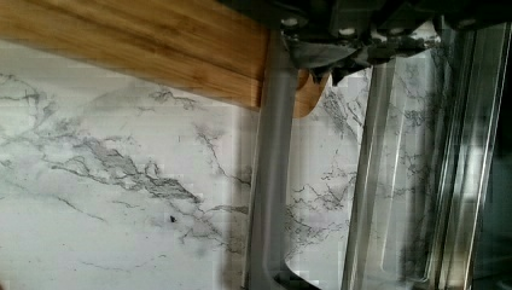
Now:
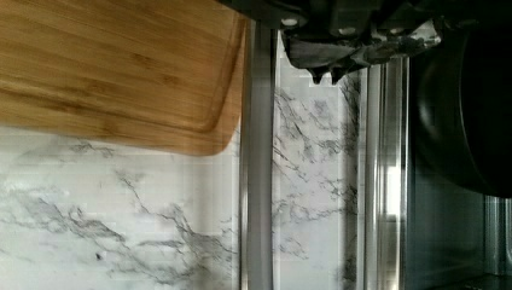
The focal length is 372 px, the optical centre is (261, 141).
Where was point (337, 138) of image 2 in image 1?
[420, 109]
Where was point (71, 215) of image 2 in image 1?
[147, 172]
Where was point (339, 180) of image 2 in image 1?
[416, 156]
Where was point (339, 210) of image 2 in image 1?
[412, 189]
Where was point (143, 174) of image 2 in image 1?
[222, 131]
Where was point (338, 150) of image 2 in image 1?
[420, 122]
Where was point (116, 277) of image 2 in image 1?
[188, 242]
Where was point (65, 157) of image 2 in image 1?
[144, 105]
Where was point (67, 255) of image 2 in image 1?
[140, 215]
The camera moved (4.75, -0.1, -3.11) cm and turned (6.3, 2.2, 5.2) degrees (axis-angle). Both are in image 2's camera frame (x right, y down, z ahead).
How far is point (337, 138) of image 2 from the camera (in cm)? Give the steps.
In image 1: (420, 109)
Lens distortion: small
Without the rotation = (420, 109) rotated by (-6.3, -2.2, -5.2) degrees = (401, 137)
Shift in x = 401 - 337 = 64 px
Pixels from centre = 401 - 261 = 140 px
Depth = (focal length * move right - pixels from centre * move ahead) / shift = (372 * 4.75 - 140 * (-3.11)) / 64 = (1767 - (-435.4)) / 64 = 2202.4 / 64 = 34.4 cm
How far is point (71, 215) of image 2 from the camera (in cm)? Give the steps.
In image 1: (147, 172)
Lens distortion: small
Without the rotation = (147, 172) rotated by (-6.3, -2.2, -5.2) degrees = (134, 226)
Shift in x = 134 - 71 = 63 px
Pixels from centre = 134 - 261 = -127 px
Depth = (focal length * move right - pixels from centre * move ahead) / shift = (372 * 4.75 - (-127) * (-3.11)) / 63 = (1767 - 394.97) / 63 = 1372.03 / 63 = 21.8 cm
